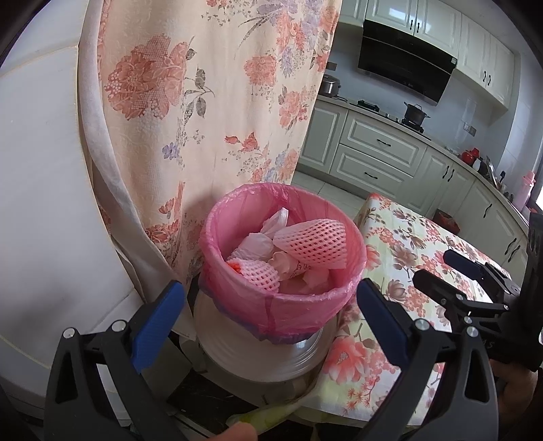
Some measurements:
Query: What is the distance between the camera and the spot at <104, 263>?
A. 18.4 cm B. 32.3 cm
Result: A
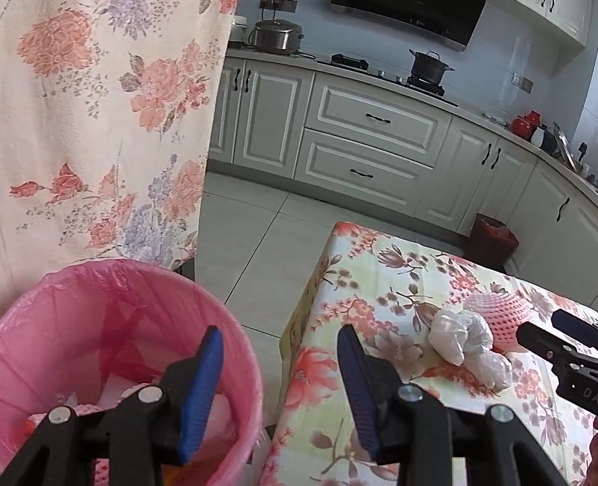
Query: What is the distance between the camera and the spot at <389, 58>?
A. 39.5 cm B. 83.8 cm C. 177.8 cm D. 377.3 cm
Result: C
